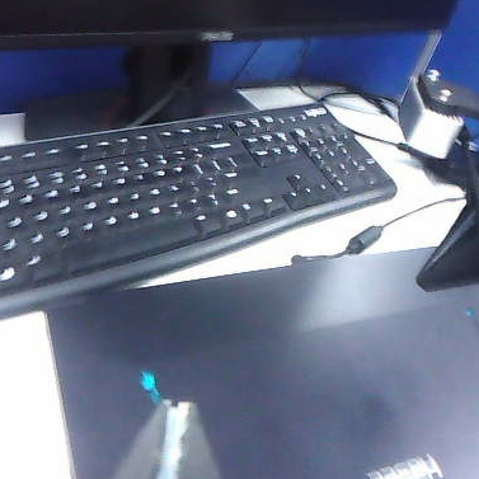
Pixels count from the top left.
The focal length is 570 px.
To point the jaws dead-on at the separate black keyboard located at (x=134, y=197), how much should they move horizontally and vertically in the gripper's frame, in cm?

left by 7.3 cm, down by 15.8 cm

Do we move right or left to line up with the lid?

right

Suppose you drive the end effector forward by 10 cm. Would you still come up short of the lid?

yes

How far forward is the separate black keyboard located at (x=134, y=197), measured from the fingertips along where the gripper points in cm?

33.3 cm

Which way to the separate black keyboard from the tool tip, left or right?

left

